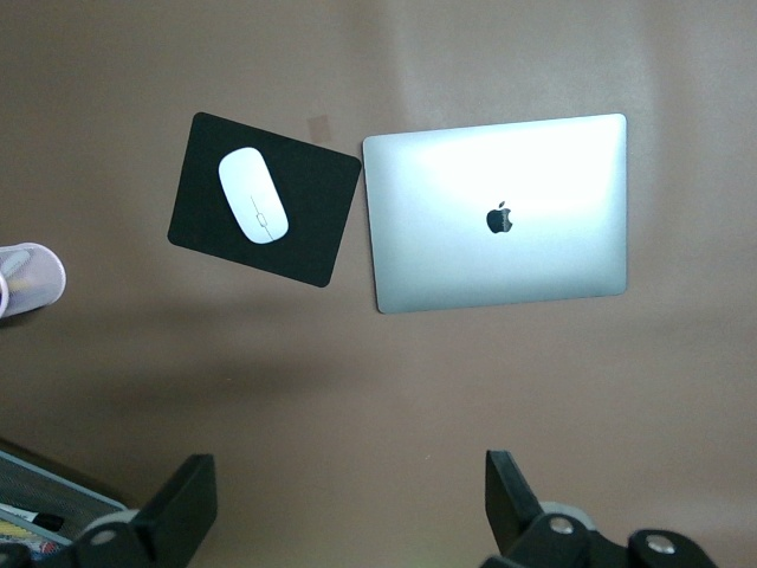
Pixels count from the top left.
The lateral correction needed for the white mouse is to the left.
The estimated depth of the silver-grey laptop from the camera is 54.1 centimeters.
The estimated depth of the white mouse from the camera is 52.8 centimeters.
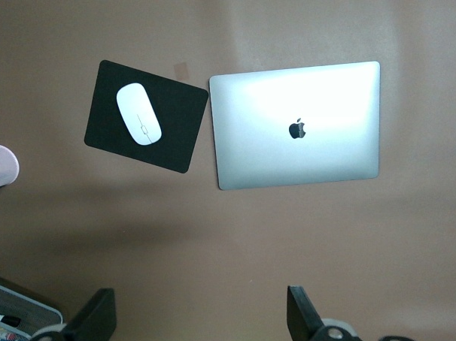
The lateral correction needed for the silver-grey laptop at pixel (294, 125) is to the right.
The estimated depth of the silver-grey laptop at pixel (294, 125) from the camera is 53.4 centimeters.
